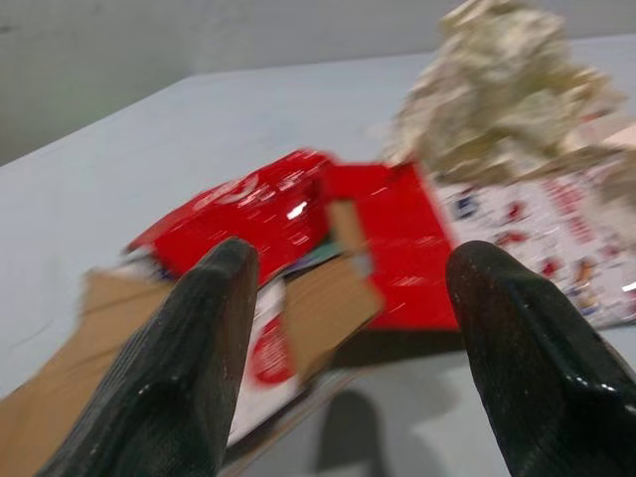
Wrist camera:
* **the red wrapper at 299,215 depth value:** 9 in
* **pixel 261,459 depth (from camera):** 5 in
* **pixel 105,69 depth value:** 34 in
* **the red wrapper at 299,215 to pixel 537,102 dist:** 6 in
* **range delta pixel 265,330 minus pixel 470,297:** 3 in
* **larger camera distance pixel 537,102 or pixel 91,369:** pixel 537,102
